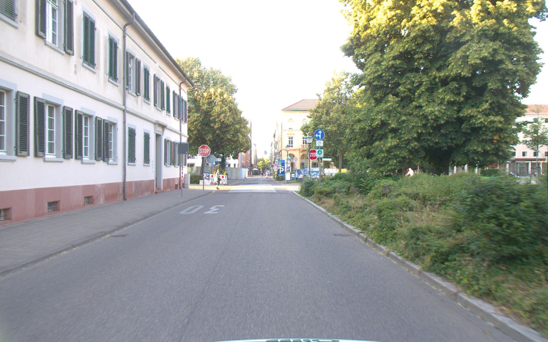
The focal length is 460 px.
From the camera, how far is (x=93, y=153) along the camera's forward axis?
17.7 metres

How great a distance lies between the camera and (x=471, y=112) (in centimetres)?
2356

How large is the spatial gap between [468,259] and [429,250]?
4.03 ft

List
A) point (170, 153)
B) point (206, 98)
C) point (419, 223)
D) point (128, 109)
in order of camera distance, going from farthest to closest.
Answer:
1. point (206, 98)
2. point (170, 153)
3. point (128, 109)
4. point (419, 223)

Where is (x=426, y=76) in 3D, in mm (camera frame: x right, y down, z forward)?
(8090, -4766, 25176)

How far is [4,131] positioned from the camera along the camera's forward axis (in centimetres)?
1190

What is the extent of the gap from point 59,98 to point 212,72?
4432cm

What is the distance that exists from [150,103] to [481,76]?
17942 mm

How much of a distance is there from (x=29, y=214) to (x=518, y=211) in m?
12.1

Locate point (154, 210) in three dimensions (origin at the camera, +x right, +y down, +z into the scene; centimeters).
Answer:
(-485, 158, 1801)

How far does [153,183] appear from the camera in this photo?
2681 centimetres

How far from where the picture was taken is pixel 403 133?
2451 cm

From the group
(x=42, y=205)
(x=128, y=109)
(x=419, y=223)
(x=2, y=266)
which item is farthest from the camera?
(x=128, y=109)

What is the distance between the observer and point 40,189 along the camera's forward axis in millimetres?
13353

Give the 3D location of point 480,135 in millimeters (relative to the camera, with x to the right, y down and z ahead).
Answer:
(10622, -1644, 24199)

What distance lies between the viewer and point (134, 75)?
23316mm

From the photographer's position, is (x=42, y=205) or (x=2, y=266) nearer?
(x=2, y=266)

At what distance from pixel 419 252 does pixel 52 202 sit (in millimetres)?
11228

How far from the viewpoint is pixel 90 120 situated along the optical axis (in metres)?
17.6

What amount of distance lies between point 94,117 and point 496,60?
18921mm

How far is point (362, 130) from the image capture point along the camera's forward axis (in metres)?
25.3

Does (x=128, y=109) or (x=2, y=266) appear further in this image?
(x=128, y=109)
